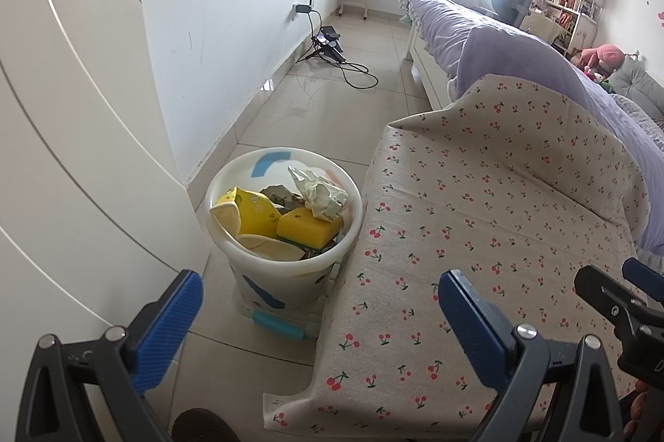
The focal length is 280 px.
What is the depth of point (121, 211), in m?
0.273
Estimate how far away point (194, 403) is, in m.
0.375
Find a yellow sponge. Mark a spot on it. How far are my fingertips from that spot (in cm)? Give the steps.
Where the fingertips would meet: at (319, 268), depth: about 13.1 cm
Yellow sponge: at (299, 227), depth: about 32.4 cm
Forward = object depth - fingertip depth = 32.4 - 13.1 = 19.3 cm
Right of the fingertips: about -2.3 cm
Down from the fingertips: about 0.3 cm
Straight-line distance = sqrt(forward^2 + right^2 + down^2) = sqrt(19.3^2 + (-2.3)^2 + 0.3^2) = 19.4 cm
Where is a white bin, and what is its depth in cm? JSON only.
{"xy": [281, 289], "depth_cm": 32.4}
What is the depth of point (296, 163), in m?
0.396
